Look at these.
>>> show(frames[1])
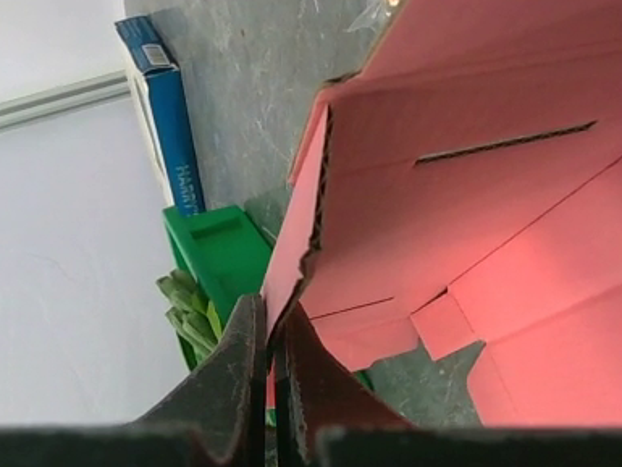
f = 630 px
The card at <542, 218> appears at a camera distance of 171 millimetres.
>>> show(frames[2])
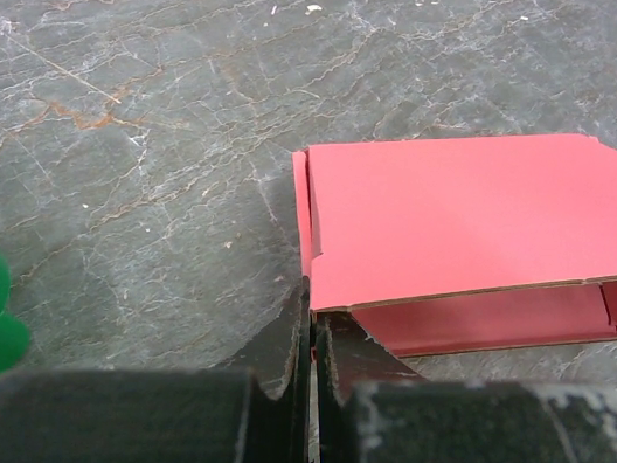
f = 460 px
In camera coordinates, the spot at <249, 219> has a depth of 200 millimetres.
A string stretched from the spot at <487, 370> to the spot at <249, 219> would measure 116 millimetres.
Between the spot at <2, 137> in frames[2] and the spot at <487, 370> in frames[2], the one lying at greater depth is the spot at <2, 137> in frames[2].
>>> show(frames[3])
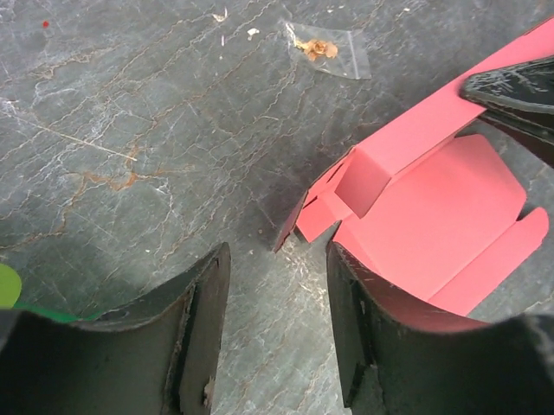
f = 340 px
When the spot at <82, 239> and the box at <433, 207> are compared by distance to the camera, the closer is the spot at <82, 239>.
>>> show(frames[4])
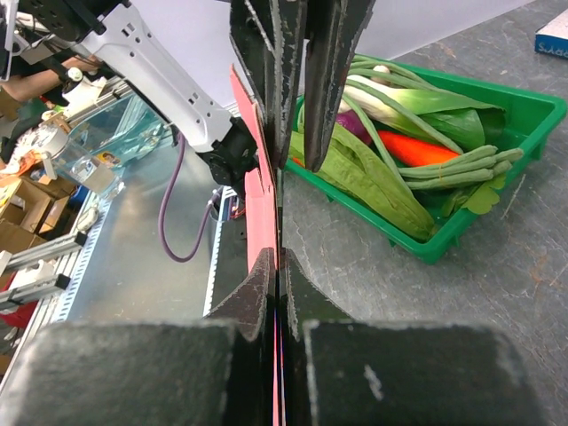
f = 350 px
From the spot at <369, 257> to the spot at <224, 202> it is 307 millimetres.
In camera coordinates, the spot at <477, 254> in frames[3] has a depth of 247 millimetres.
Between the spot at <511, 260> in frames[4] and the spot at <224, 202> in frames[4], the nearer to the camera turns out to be the spot at <511, 260> in frames[4].
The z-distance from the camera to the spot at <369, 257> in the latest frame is 456 millimetres.
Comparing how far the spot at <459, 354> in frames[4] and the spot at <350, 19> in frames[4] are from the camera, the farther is the spot at <350, 19> in frames[4].
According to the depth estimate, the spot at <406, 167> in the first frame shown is 111 millimetres from the camera.
